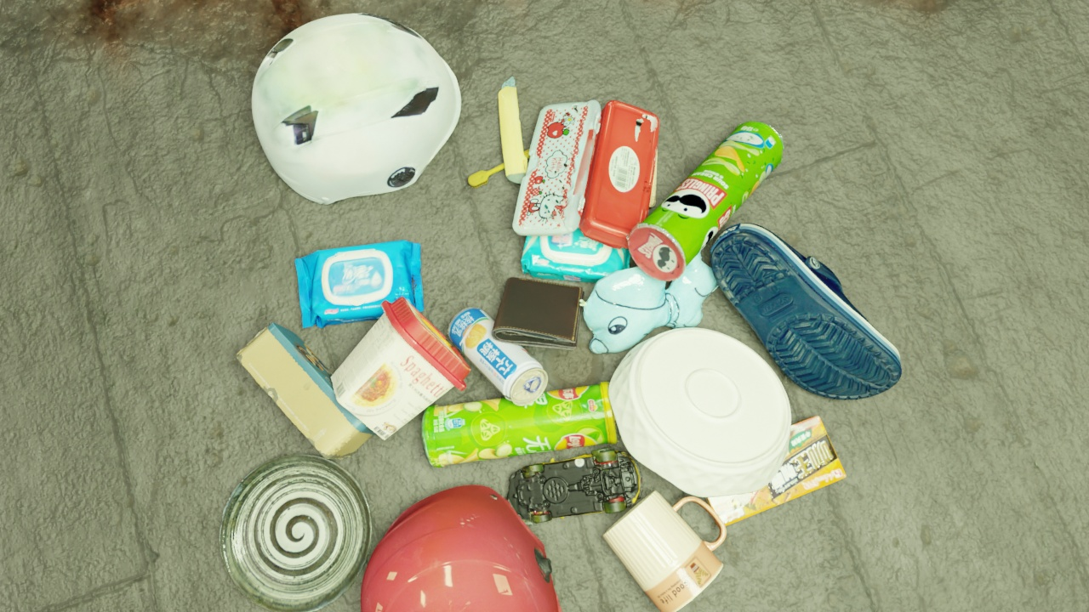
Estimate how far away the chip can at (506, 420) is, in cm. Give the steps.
Opposite edges: (422, 440), (613, 412)
True span across the view: about 22.0 cm
Span in the image = sqrt((613 - 422)^2 + (440 - 412)^2) = 193 px
Focal length: about 780 px
Depth = focal length * true span / span in the image = 780 * 22.0 / 193 = 88.9 cm
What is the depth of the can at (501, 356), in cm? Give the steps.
Opposite edges: (456, 314), (539, 397)
True span across the view: about 13.3 cm
Span in the image = sqrt((539 - 456)^2 + (397 - 314)^2) = 117 px
Depth = focal length * true span / span in the image = 780 * 13.3 / 117 = 88.7 cm
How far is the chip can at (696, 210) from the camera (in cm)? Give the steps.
Opposite edges: (640, 268), (776, 131)
True span across the view: about 21.8 cm
Span in the image = sqrt((776 - 640)^2 + (268 - 131)^2) = 193 px
Depth = focal length * true span / span in the image = 780 * 21.8 / 193 = 88.1 cm
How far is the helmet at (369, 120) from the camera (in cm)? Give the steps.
Opposite edges: (252, 105), (462, 105)
True span across the view: about 25.5 cm
Span in the image = 462 - 252 = 210 px
Depth = focal length * true span / span in the image = 780 * 25.5 / 210 = 94.7 cm
